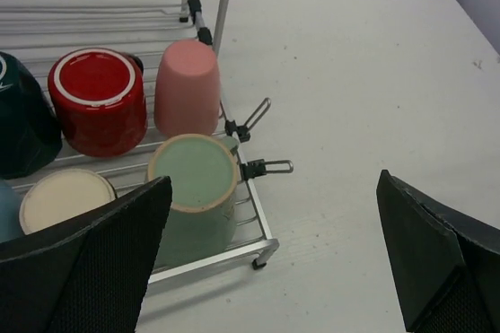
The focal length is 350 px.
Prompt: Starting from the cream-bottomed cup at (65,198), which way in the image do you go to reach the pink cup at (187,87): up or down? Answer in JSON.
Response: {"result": "up"}

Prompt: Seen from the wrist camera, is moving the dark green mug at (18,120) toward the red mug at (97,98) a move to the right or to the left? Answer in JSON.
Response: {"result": "right"}

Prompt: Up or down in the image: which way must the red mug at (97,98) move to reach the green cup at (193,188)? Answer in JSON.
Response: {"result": "down"}

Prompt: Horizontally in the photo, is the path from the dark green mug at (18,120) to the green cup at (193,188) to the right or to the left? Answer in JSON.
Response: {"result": "right"}

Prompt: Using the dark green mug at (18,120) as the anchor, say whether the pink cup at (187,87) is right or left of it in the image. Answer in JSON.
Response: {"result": "right"}

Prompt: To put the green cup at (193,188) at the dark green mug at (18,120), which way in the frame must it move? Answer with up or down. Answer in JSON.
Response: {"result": "up"}

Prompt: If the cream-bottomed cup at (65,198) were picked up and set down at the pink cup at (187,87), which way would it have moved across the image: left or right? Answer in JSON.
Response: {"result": "right"}

